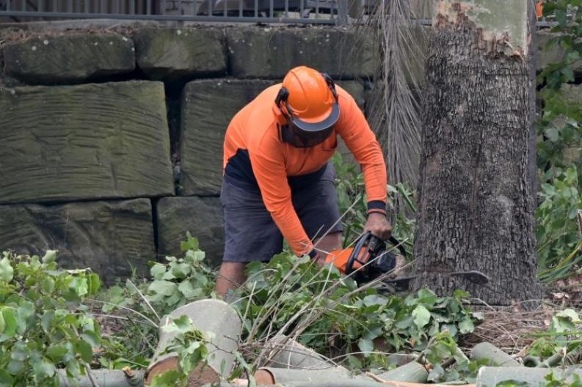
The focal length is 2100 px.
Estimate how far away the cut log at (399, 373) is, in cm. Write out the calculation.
Edges: (378, 374), (427, 377)
Physical size ~ 22.1 cm
Size in the image = sqrt((427 - 378)**2 + (377 - 374)**2) = 49 px
Depth = focal length * physical size / size in the image = 2100 * 22.1 / 49 = 947.1 cm
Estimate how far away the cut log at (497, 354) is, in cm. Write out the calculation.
Edges: (471, 348), (520, 364)
Physical size ~ 23.8 cm
Size in the image = sqrt((520 - 471)**2 + (364 - 348)**2) = 52 px
Depth = focal length * physical size / size in the image = 2100 * 23.8 / 52 = 961.2 cm
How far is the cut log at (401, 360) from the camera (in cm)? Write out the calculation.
Edges: (386, 362), (417, 355)
Physical size ~ 15.4 cm
Size in the image = sqrt((417 - 386)**2 + (362 - 355)**2) = 32 px
Depth = focal length * physical size / size in the image = 2100 * 15.4 / 32 = 1010.6 cm
